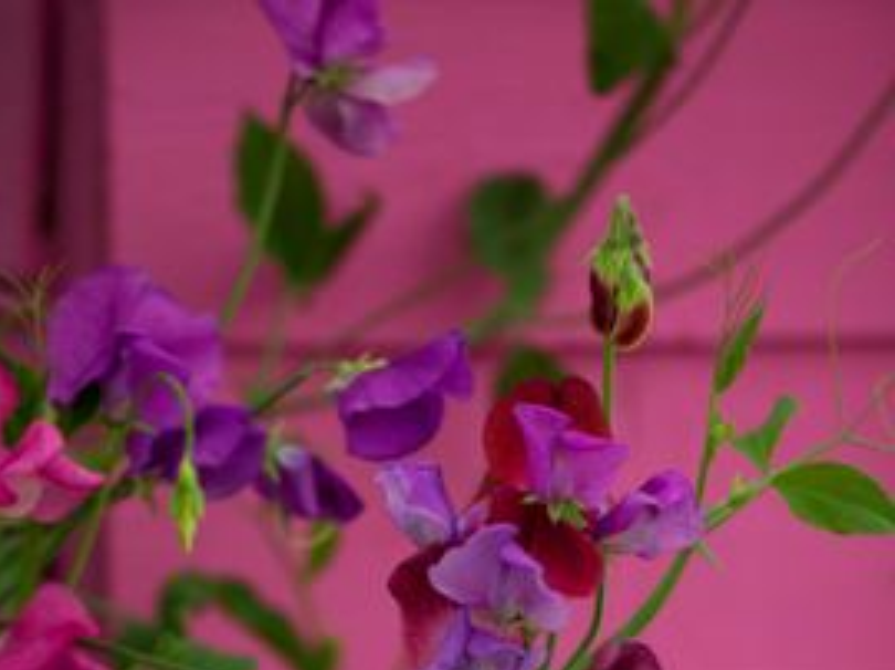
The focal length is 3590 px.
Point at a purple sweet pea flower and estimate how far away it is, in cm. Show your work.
Location: (127, 339)
Edges: (48, 330), (220, 356)
Span in the image = sqrt((220 - 48)**2 + (356 - 330)**2) = 174 px
Physical span ~ 3.8 cm
Depth = focal length * physical span / span in the image = 3590 * 3.8 / 174 = 78.4 cm
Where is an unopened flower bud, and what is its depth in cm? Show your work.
Location: (621, 280)
Edges: (624, 197), (624, 349)
Span in the image = 349 - 197 = 152 px
Physical span ~ 3.0 cm
Depth = focal length * physical span / span in the image = 3590 * 3.0 / 152 = 70.9 cm
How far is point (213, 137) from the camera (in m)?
1.050
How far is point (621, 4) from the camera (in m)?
0.977
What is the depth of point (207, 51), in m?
1.046
